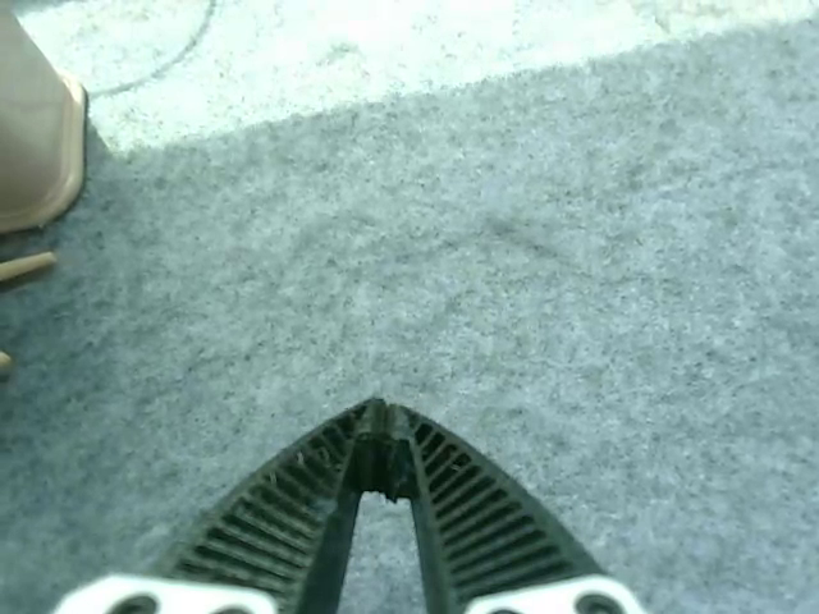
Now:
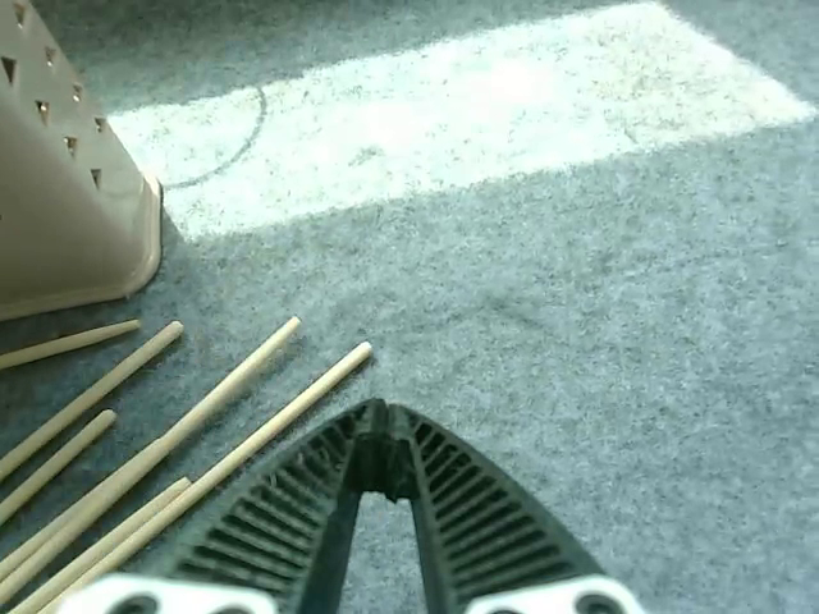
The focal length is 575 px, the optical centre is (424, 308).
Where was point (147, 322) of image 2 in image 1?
[66, 257]
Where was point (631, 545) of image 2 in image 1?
[674, 523]
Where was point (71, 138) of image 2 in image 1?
out of view
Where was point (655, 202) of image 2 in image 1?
[695, 103]
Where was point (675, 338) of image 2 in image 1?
[723, 266]
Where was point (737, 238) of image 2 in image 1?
[797, 145]
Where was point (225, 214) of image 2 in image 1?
[164, 125]
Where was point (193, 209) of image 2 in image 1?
[125, 120]
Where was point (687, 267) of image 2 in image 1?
[737, 181]
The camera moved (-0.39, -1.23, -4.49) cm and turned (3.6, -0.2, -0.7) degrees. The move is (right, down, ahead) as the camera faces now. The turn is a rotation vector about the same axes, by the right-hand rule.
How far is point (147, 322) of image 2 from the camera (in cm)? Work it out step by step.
Same point in image 1: (66, 257)
Lens distortion: small
With the camera's turn undone = (66, 257) rotated by (-3.6, 0.2, 0.7) degrees = (71, 289)
Disparity in x = 71 - 147 = -76 px
Pixels from centre = 71 - 424 = -353 px
Depth = (focal length × move right - pixels from centre × move ahead) / disparity = (575 × (-0.39) - (-353) × (-4.49)) / (-76) = (-224.25 - 1584.97) / (-76) = -1809.22 / (-76) = 23.8 cm
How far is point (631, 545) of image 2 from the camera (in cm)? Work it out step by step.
Same point in image 1: (674, 523)
Lens distortion: small
With the camera's turn undone = (674, 523) rotated by (-3.6, 0.2, 0.7) degrees = (680, 569)
Disparity in x = 680 - 631 = 49 px
Pixels from centre = 680 - 424 = 256 px
Depth = (focal length × move right - pixels from centre × move ahead) / disparity = (575 × (-0.39) - 256 × (-4.49)) / 49 = (-224.25 - (-1149.44)) / 49 = 925.19 / 49 = 18.9 cm
